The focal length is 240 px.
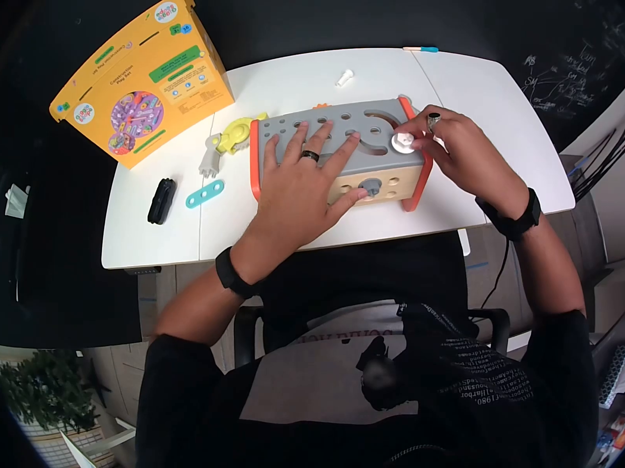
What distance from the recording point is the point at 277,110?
1.765ft

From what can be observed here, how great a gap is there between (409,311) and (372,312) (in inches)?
2.30

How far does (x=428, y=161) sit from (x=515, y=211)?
0.456ft

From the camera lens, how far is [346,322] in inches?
12.83

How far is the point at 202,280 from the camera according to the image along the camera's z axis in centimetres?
28.0

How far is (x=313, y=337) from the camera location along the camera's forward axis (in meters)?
0.320

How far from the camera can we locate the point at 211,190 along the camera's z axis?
0.502 metres

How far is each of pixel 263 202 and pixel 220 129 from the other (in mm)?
403

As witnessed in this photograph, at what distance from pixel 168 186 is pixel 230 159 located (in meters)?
0.178

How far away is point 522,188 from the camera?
190mm

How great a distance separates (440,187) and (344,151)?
9.76 inches

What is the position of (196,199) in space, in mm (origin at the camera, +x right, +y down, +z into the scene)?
(-266, -77, 500)

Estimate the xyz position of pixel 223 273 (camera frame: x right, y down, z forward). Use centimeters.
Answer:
(-10.9, 4.9, 27.5)

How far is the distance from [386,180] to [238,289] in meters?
0.246

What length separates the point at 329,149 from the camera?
307 millimetres

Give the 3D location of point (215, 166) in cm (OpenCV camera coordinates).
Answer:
(-22.3, -15.2, 50.0)

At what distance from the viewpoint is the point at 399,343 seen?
9.78 inches

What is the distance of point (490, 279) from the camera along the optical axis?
38.16 inches
